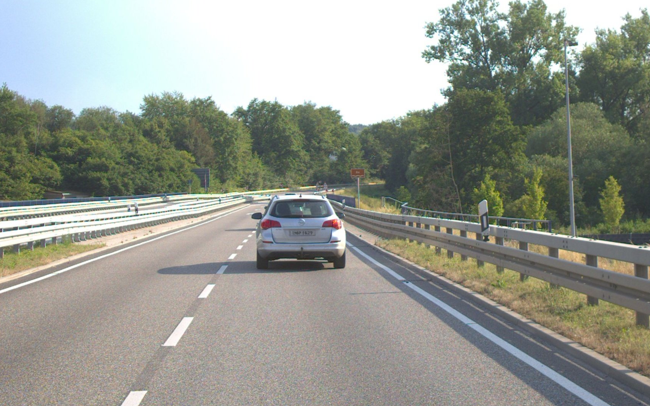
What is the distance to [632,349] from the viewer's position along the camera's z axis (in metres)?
12.2

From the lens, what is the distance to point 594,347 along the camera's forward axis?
41.6 ft

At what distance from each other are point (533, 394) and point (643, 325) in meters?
1.69

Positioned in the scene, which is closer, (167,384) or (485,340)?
(167,384)

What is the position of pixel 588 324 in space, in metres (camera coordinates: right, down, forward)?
(2.89, 1.32, 14.39)

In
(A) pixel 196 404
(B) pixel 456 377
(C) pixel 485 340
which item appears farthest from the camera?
(C) pixel 485 340

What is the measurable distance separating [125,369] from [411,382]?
2656mm

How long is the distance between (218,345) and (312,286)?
10.1 meters

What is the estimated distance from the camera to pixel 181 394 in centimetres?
1033

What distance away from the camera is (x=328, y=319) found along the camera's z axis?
17.2 m

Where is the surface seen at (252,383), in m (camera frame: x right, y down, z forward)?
(-0.61, 1.50, 10.94)

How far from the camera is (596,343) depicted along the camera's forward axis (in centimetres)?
1299

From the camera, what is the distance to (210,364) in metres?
12.3

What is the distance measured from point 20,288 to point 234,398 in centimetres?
1360

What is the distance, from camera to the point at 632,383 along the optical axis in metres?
10.5

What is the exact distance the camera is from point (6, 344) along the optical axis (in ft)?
45.7

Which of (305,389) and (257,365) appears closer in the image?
(305,389)

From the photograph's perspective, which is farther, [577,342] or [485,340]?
[485,340]

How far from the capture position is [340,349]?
13.6m

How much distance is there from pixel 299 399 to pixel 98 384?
6.37 ft

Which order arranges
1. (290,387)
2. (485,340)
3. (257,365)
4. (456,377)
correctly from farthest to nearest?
1. (485,340)
2. (257,365)
3. (456,377)
4. (290,387)

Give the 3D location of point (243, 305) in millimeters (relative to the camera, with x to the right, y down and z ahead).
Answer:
(-1219, 1526, 19551)

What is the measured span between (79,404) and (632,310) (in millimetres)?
5224
